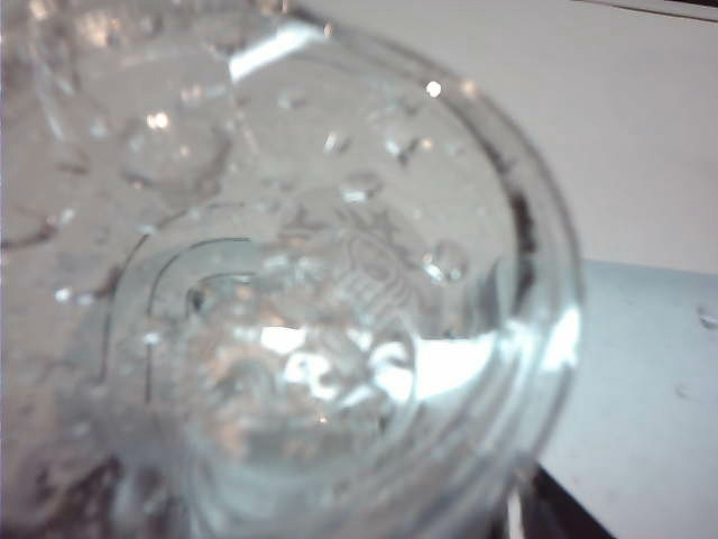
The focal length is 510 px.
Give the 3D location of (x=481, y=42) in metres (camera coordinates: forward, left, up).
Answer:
(0.281, -0.062, 0.126)

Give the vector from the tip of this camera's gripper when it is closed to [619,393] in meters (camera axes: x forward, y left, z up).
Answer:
(0.057, -0.084, 0.001)

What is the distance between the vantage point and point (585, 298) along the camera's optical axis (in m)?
0.170

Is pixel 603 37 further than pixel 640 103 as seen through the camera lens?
Yes

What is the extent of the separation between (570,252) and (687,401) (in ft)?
0.230

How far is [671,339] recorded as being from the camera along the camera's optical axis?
0.535 feet

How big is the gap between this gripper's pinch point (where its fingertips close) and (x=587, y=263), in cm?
12.5

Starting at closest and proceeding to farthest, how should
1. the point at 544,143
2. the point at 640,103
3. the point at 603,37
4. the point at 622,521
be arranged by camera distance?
the point at 622,521, the point at 544,143, the point at 640,103, the point at 603,37

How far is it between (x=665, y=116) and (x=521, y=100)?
7.4 cm

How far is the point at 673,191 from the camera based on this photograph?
0.755 ft

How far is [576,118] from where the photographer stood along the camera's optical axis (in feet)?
0.828

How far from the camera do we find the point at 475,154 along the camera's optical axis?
23.4 cm

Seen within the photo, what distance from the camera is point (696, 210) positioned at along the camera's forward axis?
22.5 centimetres

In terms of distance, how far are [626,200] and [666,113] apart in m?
0.072

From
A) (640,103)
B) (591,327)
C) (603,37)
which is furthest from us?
(603,37)

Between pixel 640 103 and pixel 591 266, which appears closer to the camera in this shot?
pixel 591 266

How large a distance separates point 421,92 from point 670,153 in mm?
123

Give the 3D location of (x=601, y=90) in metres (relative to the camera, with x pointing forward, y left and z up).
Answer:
(0.266, -0.121, 0.094)

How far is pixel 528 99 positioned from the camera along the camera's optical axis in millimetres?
258

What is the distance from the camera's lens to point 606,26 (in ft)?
0.986

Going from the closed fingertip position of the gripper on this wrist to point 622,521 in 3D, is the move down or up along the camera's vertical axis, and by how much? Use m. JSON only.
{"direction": "down", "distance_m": 0.028}

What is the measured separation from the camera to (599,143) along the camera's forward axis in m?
0.244

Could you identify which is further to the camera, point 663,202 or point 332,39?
point 332,39

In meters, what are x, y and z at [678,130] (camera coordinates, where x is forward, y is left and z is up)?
(0.254, -0.153, 0.069)

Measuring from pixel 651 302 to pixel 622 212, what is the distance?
2.51 inches
